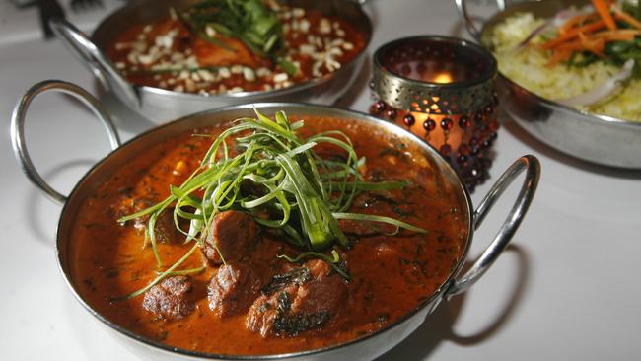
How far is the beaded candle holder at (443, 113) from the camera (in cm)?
40.4
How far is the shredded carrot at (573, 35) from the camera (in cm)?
47.7
